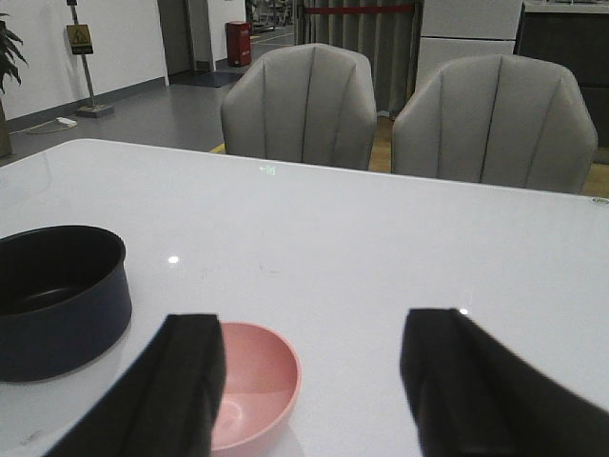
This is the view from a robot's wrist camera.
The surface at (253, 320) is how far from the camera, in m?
0.53m
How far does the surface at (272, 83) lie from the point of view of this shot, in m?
1.43m
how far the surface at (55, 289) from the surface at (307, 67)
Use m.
1.06m
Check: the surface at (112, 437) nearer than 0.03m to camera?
No
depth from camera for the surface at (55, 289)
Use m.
0.57m
